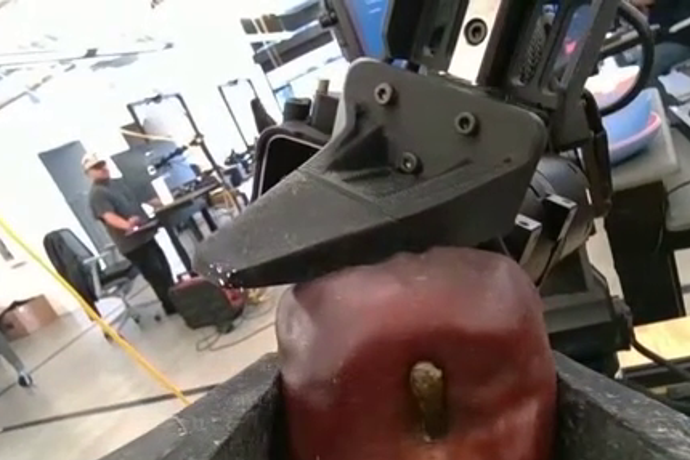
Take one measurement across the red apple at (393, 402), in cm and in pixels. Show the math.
Actual size: about 4.6 cm
Endpoints: (283, 402), (554, 402)
Size in pixels = 554 - 283 = 271 px
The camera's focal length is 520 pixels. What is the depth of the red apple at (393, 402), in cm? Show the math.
Distance from the camera = focal length * actual size / size in pixels = 520 * 4.6 / 271 = 8.8 cm
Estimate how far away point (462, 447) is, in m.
0.083
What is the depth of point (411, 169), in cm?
12.2
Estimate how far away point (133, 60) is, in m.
4.896
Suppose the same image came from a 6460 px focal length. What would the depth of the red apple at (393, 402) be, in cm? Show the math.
Distance from the camera = focal length * actual size / size in pixels = 6460 * 4.6 / 271 = 109.7 cm
